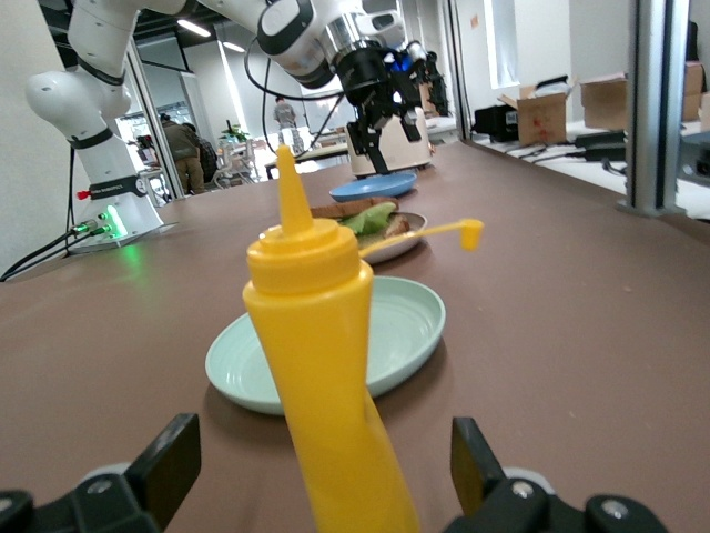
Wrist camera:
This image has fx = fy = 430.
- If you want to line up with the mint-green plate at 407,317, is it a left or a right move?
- Right
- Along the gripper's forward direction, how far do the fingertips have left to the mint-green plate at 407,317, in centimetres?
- 21.4 cm
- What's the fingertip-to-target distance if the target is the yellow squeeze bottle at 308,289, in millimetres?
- 66 mm
